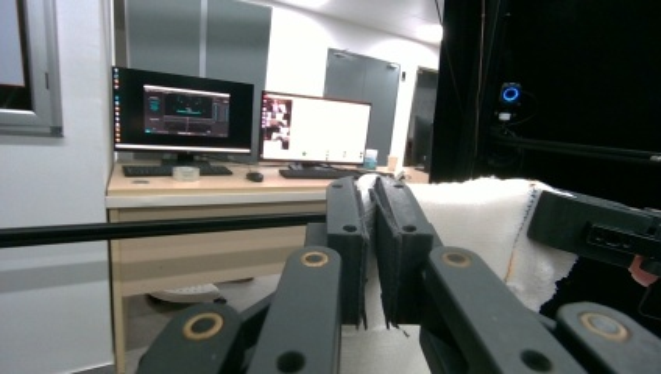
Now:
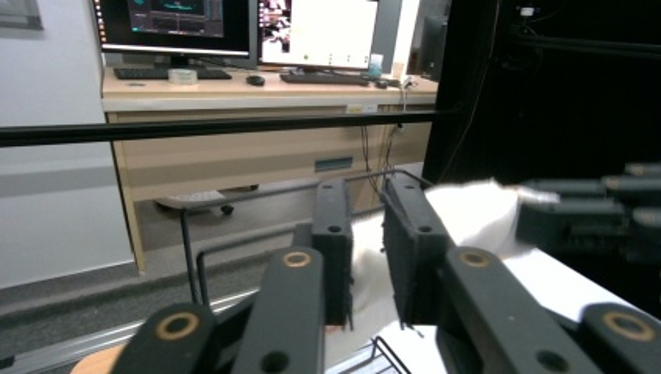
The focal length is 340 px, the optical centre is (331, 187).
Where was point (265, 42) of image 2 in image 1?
[266, 141]
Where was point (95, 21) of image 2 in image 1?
[113, 125]
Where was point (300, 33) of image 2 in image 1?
[299, 132]
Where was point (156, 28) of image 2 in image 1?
[167, 130]
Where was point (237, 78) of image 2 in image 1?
[238, 174]
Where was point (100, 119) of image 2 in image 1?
[101, 216]
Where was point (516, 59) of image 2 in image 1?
[501, 157]
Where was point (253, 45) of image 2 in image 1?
[255, 144]
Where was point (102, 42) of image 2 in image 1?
[115, 143]
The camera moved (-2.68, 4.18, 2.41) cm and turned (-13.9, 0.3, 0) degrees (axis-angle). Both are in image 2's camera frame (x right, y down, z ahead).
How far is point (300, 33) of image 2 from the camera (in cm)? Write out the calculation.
Same point in image 1: (299, 132)
Lens distortion: small
Corrected for the turn = (299, 132) rotated by (13.9, -0.3, 0) degrees = (295, 42)
Shift in y = 42 - 33 = 9 px, too small to triangulate
Estimated depth ≈ 165.0 cm
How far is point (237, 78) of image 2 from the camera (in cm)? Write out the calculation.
Same point in image 1: (238, 174)
Lens distortion: small
Corrected for the turn = (238, 174) rotated by (13.9, -0.3, 0) degrees = (232, 89)
Shift in y = 89 - 78 = 11 px
Pixels from centre = 89 - 187 = -98 px
Depth = (focal length * move down - pixels from centre * move ahead) / shift = (340 * 4.18 - (-98) * 2.41) / 11 = (1421.2 - (-236.18)) / 11 = 1657.38 / 11 = 150.7 cm
